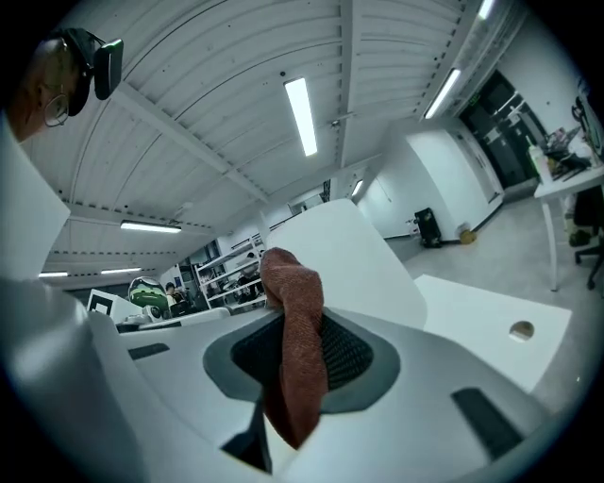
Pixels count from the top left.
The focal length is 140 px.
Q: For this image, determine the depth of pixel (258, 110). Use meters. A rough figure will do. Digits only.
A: 1.4
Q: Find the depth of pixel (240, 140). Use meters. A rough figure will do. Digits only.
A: 1.7
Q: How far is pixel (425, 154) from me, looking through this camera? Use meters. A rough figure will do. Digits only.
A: 2.0
